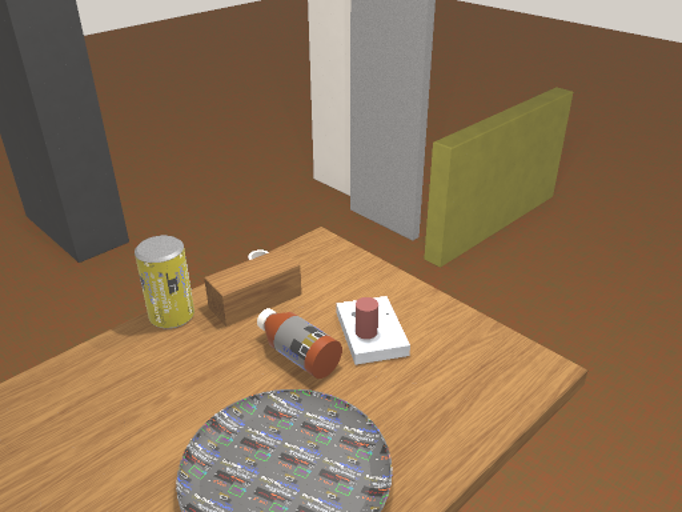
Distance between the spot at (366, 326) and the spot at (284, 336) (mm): 112 millimetres
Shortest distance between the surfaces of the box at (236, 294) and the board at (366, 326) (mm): 71 millimetres
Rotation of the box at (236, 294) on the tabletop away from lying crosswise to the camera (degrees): 36°
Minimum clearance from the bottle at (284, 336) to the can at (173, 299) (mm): 110 millimetres
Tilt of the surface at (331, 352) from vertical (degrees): 0°
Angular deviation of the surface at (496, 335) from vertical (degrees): 90°
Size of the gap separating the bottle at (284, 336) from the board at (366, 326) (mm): 17 millimetres
